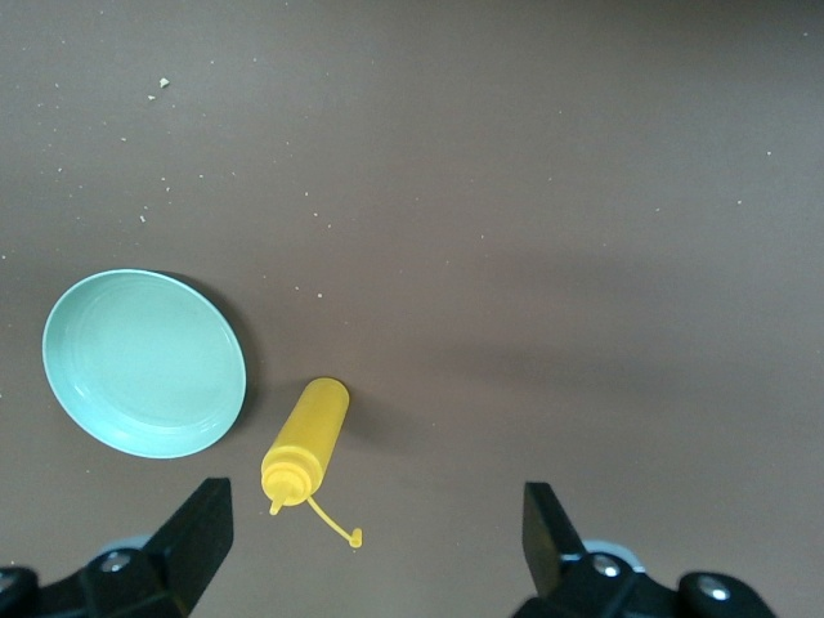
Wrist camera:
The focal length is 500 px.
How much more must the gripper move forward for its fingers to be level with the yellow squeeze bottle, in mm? About 197 mm, forward only.
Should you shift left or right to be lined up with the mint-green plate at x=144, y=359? Left, as far as I can tell.
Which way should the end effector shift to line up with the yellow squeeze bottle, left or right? Left for the yellow squeeze bottle.
